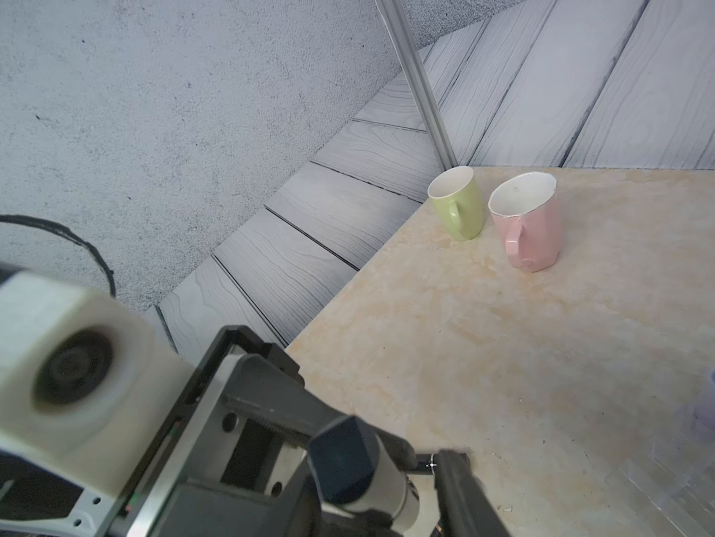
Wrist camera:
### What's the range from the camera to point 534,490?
0.259 m

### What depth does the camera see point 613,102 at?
0.432 m

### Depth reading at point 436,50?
0.633 m

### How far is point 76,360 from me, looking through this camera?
0.077 m

